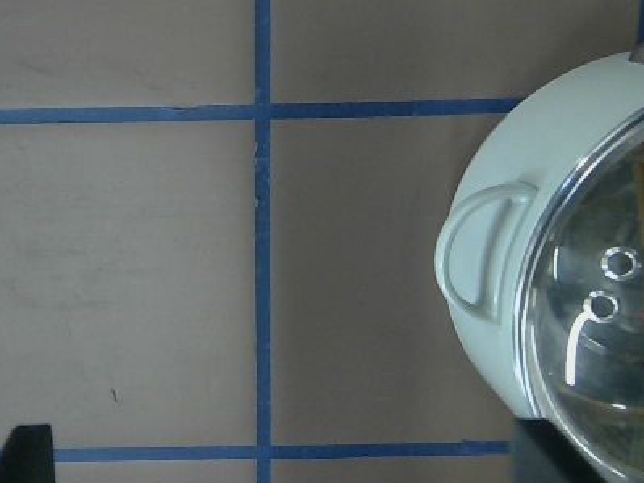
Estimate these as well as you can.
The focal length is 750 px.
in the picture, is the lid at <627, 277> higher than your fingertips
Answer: yes
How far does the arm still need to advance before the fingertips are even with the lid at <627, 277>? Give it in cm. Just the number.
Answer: 27.9
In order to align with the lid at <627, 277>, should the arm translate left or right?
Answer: right
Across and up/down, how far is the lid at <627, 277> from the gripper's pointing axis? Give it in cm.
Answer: right 23.0 and down 3.5
